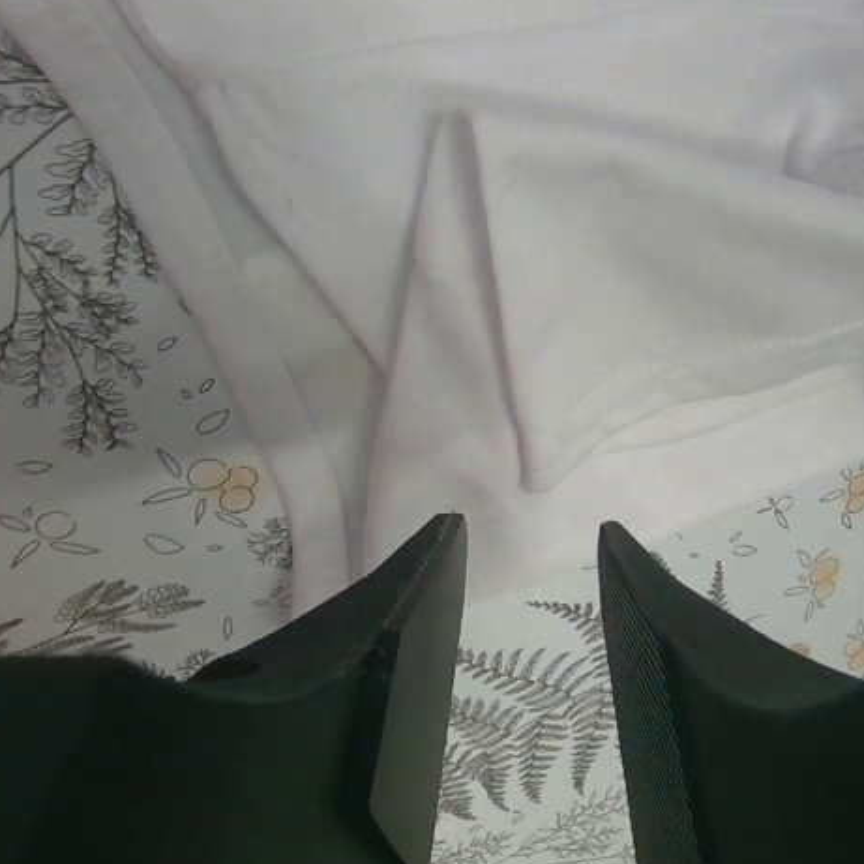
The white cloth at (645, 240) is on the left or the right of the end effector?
Pretty sure it's right.
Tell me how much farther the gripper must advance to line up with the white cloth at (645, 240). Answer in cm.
Around 6.8 cm forward.
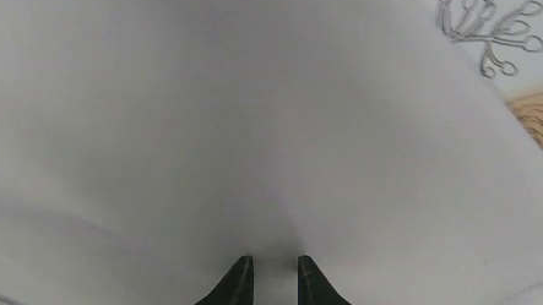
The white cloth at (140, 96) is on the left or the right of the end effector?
Pretty sure it's left.
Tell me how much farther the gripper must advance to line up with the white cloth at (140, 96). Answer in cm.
Around 1.7 cm forward.
